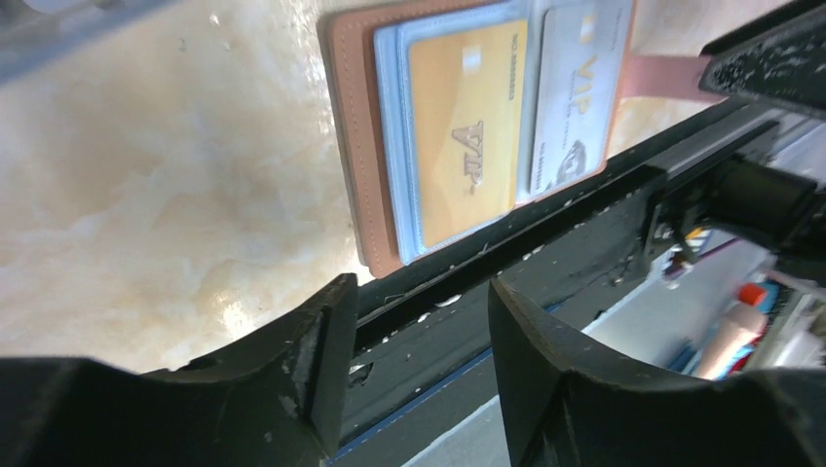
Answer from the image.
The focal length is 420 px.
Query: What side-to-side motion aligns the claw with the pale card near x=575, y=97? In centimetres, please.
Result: right by 7.3 centimetres
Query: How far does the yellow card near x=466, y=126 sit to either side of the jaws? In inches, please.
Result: right by 0.7 inches
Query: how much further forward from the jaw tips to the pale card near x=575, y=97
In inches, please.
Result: around 3.8 inches
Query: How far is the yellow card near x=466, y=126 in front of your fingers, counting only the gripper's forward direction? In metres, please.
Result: around 0.059 metres
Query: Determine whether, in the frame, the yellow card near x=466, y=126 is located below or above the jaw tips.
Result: above
